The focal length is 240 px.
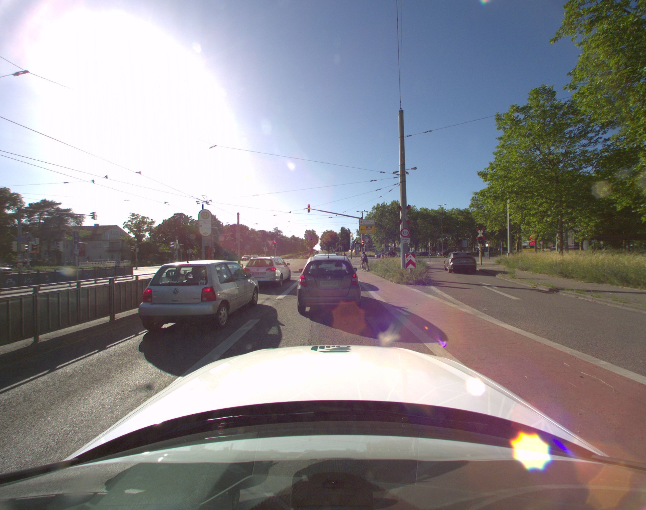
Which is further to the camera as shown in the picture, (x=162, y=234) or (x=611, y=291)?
(x=162, y=234)

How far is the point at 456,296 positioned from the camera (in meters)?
8.57

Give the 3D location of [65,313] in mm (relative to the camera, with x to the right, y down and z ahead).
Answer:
(-5011, 1124, 4618)

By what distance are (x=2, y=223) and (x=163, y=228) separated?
33184 mm

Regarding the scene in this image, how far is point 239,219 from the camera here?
47.4 ft

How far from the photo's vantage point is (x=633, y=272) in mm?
8857

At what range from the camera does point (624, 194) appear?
1962 cm

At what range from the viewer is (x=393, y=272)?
568 inches

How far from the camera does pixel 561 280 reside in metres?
11.6

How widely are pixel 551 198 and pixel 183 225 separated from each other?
73163 mm

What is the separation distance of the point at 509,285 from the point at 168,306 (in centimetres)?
1328

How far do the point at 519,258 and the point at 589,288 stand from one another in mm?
12888

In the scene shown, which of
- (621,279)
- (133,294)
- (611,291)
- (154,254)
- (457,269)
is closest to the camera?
(133,294)

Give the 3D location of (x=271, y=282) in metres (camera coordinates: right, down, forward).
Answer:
(-2.58, 1.34, 11.19)

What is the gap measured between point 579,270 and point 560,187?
37.0 feet

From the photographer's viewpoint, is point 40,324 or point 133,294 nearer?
point 40,324

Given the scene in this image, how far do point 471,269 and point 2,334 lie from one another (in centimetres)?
2058

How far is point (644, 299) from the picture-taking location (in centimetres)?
700

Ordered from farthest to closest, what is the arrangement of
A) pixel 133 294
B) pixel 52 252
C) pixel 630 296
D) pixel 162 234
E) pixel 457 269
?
pixel 52 252 → pixel 162 234 → pixel 457 269 → pixel 630 296 → pixel 133 294

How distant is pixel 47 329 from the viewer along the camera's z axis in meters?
4.28

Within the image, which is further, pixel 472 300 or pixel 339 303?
pixel 472 300

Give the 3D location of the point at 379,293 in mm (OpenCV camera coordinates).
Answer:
(2015, 1526, 9414)

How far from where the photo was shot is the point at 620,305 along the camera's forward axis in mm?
6888
